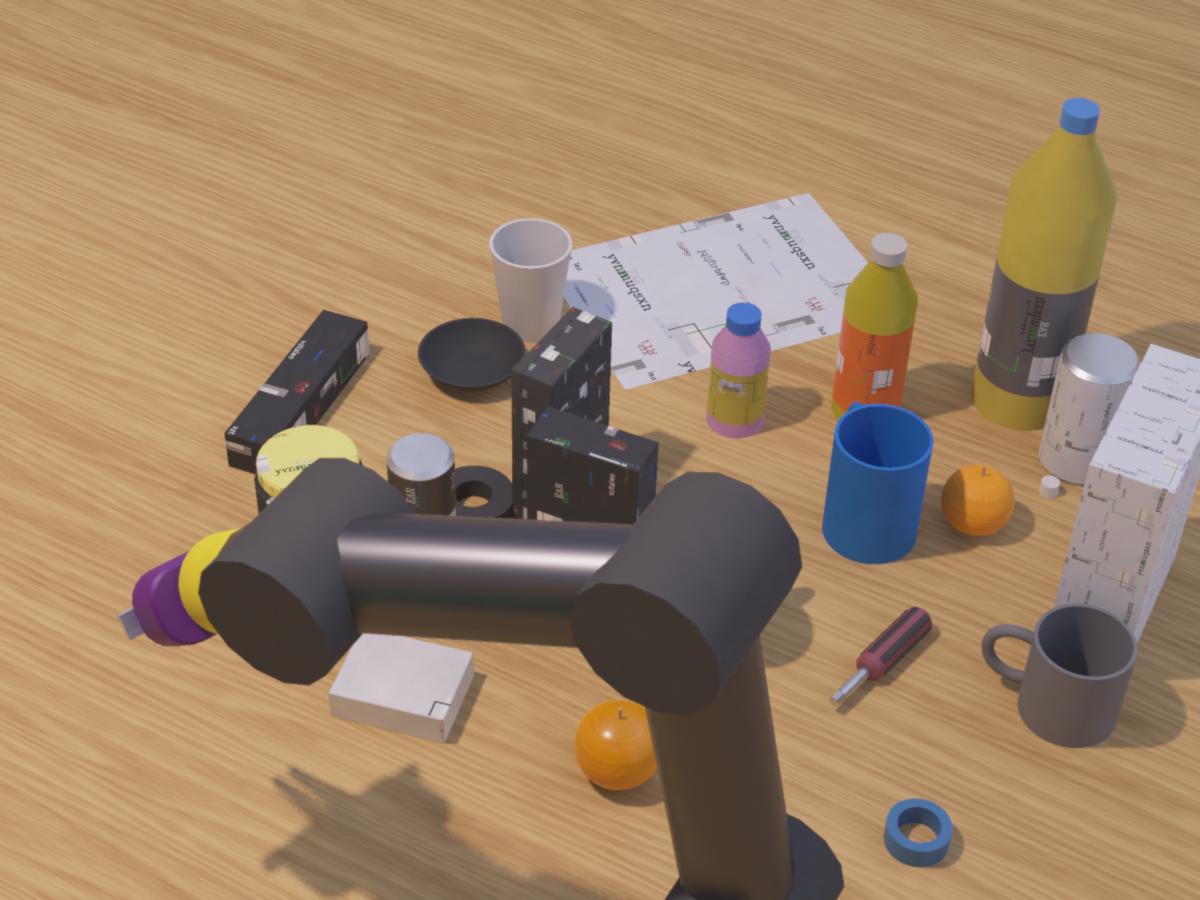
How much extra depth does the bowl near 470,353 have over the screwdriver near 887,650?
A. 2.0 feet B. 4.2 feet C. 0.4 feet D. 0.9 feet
D
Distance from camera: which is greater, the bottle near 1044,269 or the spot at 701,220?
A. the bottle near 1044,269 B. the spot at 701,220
B
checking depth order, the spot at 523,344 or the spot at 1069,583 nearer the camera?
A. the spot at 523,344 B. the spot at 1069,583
B
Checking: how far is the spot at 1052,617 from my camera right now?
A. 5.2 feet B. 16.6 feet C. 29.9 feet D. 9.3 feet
A
